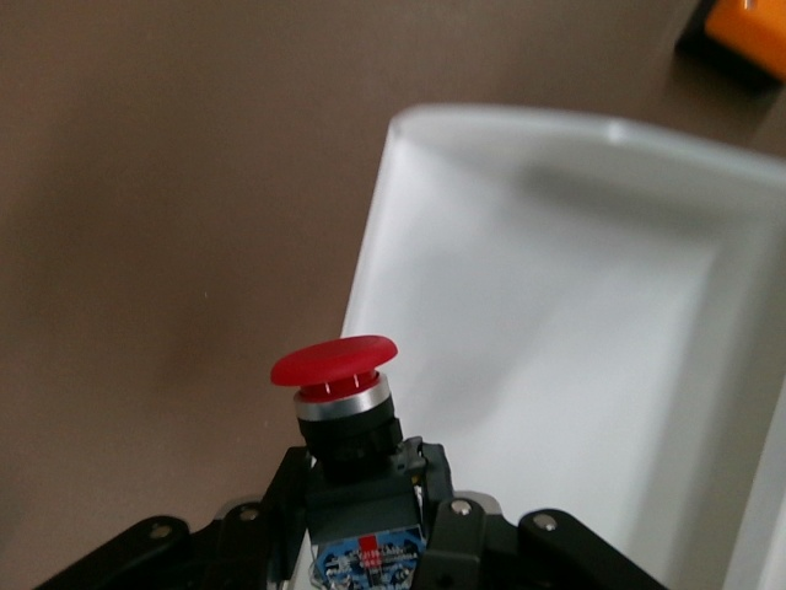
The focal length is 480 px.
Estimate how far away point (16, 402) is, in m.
0.367
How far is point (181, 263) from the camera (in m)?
0.359
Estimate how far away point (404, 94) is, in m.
0.352
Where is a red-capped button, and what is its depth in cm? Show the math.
Location: (334, 369)
Opposite edges: (280, 384), (397, 352)
Size in pixels = sqrt((397 - 280)^2 + (384 - 352)^2) = 121 px
Actual size ≈ 3.6 cm
Depth = focal length * actual size / size in pixels = 480 * 3.6 / 121 = 14.3 cm
